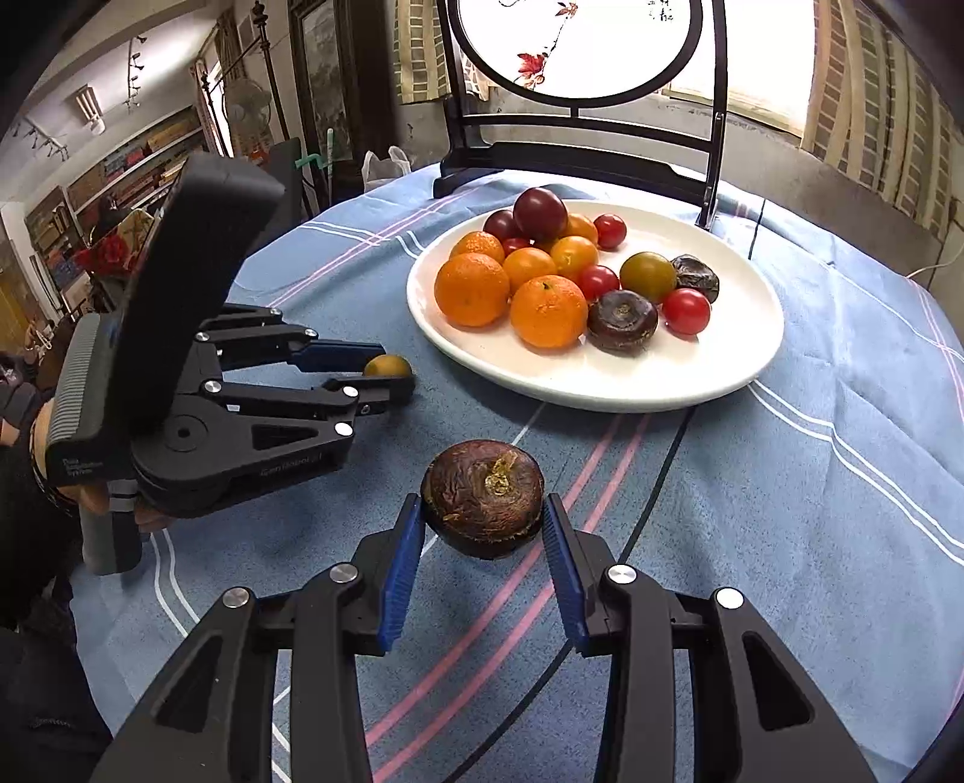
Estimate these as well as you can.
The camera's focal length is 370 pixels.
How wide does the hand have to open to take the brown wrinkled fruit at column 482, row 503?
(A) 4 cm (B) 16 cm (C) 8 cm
A
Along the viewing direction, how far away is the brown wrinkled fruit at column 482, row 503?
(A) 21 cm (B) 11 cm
B
